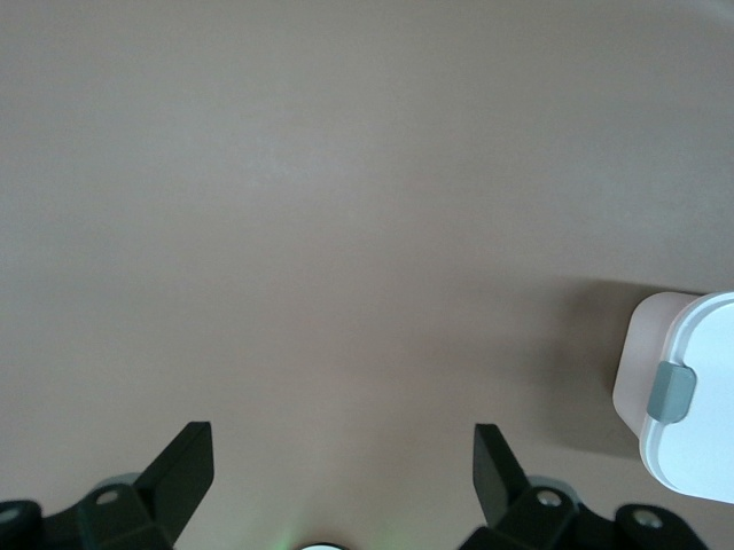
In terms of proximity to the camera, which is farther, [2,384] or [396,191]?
[2,384]

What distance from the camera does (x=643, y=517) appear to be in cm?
9.4

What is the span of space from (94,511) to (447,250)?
1.834 ft

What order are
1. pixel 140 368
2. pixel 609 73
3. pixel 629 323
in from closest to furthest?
pixel 609 73
pixel 629 323
pixel 140 368

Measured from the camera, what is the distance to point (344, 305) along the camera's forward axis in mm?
646

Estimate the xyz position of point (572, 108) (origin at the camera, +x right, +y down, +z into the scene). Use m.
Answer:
(0.268, -0.228, 0.584)

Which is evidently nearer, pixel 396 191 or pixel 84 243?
pixel 396 191

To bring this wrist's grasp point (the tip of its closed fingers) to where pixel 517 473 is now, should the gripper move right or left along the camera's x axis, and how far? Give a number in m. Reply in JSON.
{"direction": "right", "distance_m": 0.049}

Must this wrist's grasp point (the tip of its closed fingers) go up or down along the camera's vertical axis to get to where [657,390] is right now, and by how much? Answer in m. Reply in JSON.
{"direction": "down", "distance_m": 0.058}

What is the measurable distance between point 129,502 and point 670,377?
0.529 metres

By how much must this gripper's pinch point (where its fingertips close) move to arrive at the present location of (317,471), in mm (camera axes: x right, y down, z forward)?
(-73, 236, 525)

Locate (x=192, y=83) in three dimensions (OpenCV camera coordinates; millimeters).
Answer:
(-248, -274, 614)

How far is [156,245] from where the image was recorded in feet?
2.142

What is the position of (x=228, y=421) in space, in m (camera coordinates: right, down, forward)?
(-0.220, 0.219, 0.687)

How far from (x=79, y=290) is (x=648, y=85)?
33.67 inches

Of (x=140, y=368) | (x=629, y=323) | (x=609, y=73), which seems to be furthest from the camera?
(x=140, y=368)

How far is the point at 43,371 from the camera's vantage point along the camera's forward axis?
0.697 meters

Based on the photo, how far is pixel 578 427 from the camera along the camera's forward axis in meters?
0.649

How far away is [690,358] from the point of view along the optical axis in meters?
0.468

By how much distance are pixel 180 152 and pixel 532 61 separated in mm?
497

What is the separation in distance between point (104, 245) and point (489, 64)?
60.5 cm

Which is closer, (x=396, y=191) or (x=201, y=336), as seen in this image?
(x=396, y=191)

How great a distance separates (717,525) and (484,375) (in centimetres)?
41.2

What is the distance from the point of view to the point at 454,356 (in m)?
0.646

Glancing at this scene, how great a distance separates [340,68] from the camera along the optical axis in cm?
59.7

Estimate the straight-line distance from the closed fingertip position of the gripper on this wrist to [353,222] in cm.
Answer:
48.5

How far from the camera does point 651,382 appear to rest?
0.507 meters
